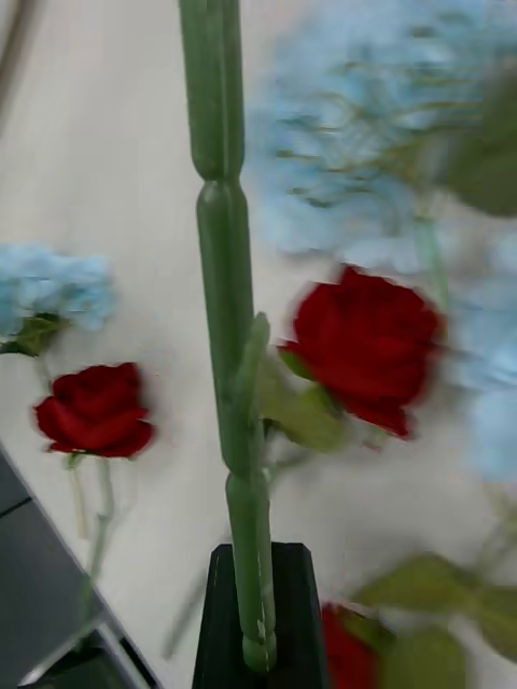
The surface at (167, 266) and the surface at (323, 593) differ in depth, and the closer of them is the surface at (323, 593).
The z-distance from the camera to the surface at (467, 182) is 23.7 cm.
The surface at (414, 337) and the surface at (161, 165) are 27.9 cm apart.
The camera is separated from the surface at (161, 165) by 37.2 cm.
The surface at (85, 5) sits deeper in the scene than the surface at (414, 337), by 24.3 cm.
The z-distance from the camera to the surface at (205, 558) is 32.6 cm.
